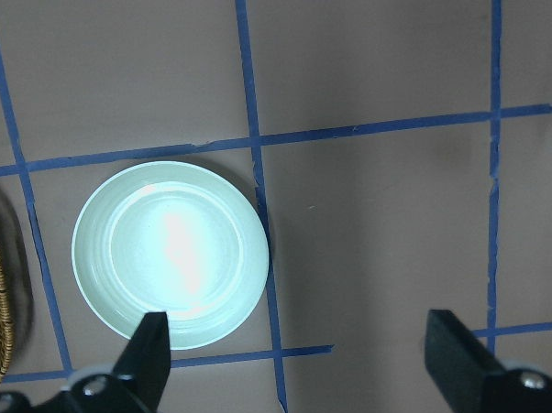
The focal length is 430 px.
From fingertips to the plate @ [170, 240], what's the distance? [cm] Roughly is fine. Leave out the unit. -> 31
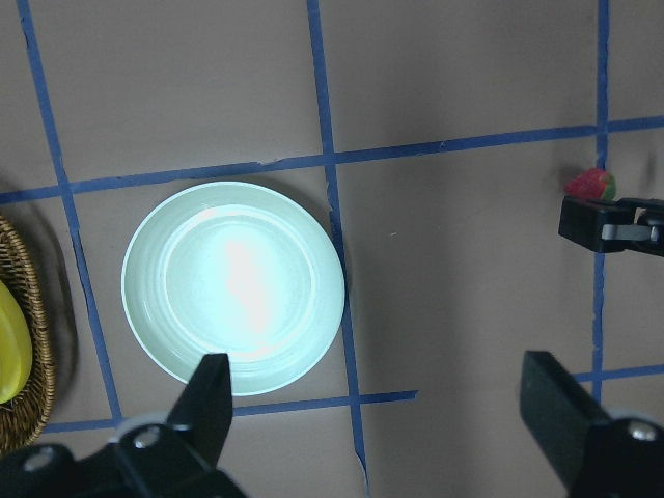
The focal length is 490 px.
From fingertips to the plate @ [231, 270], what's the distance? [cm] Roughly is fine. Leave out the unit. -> 31
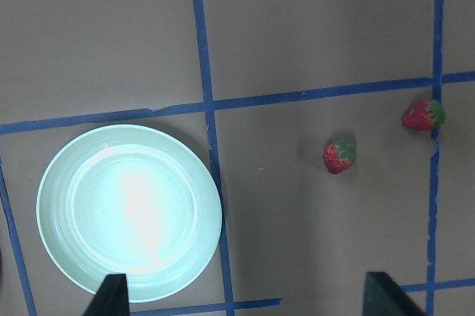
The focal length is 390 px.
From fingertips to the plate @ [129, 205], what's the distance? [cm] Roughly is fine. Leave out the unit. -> 30
